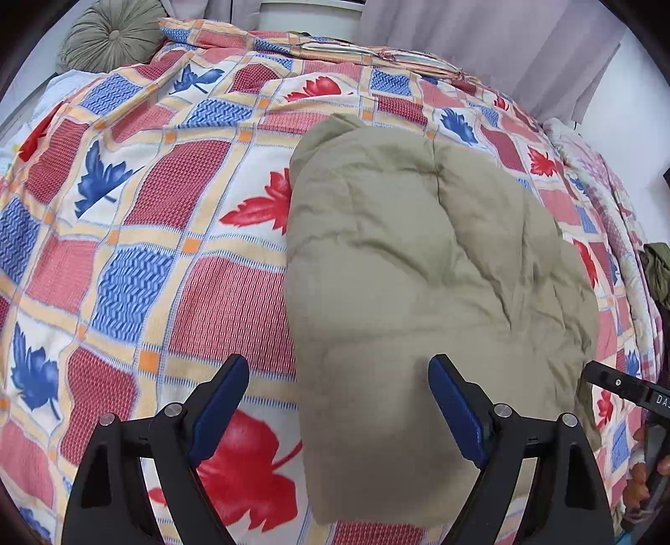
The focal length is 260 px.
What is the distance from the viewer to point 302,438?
14.0cm

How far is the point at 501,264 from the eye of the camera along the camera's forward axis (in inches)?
6.14

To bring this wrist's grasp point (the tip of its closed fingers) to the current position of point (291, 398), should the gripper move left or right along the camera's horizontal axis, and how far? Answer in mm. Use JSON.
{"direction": "left", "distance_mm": 38}

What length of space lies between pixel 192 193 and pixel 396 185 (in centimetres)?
22.6

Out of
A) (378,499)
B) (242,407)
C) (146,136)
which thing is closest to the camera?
(378,499)

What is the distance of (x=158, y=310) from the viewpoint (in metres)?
0.187

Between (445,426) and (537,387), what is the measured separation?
3.16 inches

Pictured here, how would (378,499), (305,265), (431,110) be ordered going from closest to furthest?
(378,499), (305,265), (431,110)

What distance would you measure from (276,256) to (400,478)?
0.719 feet

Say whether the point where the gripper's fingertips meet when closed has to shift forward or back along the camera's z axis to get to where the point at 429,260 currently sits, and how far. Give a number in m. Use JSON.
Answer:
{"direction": "forward", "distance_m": 0.023}

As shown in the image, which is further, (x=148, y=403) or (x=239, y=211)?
(x=239, y=211)

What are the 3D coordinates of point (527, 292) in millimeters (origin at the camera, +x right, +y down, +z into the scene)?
(143, 4, 156)

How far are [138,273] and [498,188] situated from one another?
13.01 inches

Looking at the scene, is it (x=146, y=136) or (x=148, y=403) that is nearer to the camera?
(x=148, y=403)

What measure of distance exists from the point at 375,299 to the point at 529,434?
0.344ft

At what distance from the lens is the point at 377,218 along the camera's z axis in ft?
0.518

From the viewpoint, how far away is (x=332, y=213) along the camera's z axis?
16.8 centimetres

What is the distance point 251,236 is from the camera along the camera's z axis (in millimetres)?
253

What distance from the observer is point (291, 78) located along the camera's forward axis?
354 millimetres

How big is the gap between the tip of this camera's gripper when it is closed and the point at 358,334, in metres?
0.016

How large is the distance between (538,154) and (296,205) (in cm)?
72.6

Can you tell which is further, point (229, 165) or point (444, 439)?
point (229, 165)

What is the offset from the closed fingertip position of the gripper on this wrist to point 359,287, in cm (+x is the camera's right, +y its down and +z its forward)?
(1.3, -3.4, 1.6)

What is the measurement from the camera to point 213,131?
28.6cm

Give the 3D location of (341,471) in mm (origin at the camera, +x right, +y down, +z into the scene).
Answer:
(2, 100, 116)

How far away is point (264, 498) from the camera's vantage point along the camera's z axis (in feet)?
0.518

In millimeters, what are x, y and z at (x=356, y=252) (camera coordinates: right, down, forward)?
(12, -21, 154)
